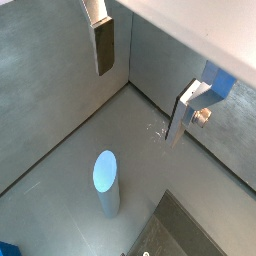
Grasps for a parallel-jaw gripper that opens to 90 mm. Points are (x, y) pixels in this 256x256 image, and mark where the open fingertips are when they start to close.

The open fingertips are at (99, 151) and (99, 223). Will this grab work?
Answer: Yes

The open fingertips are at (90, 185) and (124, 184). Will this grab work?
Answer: Yes

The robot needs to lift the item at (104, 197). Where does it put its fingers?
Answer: [[89, 183], [125, 181]]

